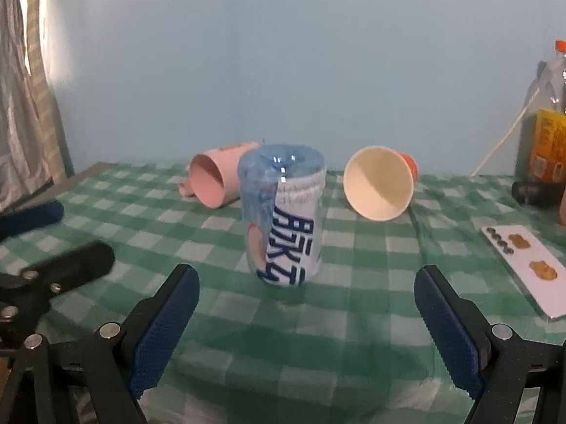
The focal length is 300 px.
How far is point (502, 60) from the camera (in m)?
0.407
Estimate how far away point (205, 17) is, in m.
0.449
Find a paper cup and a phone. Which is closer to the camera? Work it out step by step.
Paper cup: at (379, 190), depth ~ 38.6 cm
Phone: at (535, 270), depth ~ 23.1 cm
Comparison: 23.1 < 38.6
Closer to the camera: phone
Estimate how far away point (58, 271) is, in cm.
9.7
